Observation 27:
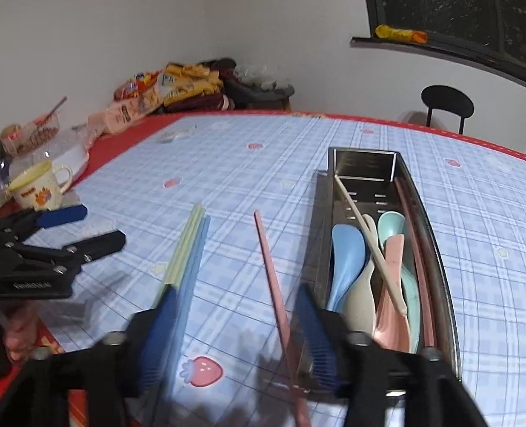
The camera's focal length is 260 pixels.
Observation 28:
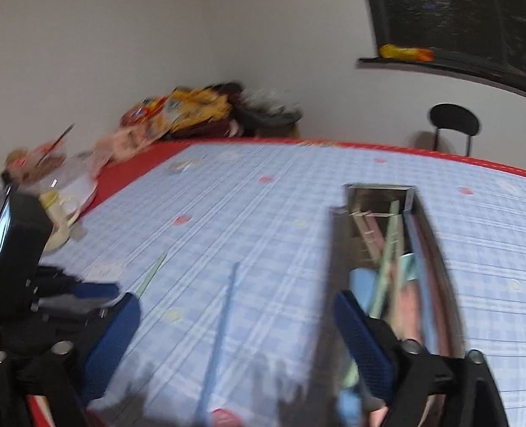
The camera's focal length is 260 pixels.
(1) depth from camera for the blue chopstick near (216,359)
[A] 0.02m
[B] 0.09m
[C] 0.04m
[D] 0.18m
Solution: [D] 0.18m
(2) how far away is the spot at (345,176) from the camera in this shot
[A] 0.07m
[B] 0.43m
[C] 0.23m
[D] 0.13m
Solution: [B] 0.43m
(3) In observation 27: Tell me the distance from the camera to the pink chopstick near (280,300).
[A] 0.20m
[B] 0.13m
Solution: [A] 0.20m
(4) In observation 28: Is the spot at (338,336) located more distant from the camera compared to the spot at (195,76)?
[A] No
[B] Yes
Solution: [A] No
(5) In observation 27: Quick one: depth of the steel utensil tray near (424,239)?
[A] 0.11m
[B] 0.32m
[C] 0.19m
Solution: [C] 0.19m
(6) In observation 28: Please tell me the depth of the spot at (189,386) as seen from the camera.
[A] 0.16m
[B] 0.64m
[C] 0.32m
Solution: [A] 0.16m
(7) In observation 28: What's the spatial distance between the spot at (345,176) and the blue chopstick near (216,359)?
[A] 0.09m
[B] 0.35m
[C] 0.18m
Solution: [B] 0.35m
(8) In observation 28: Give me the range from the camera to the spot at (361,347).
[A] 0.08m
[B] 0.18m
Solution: [A] 0.08m
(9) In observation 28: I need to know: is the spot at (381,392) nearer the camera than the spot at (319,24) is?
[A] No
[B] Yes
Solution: [B] Yes
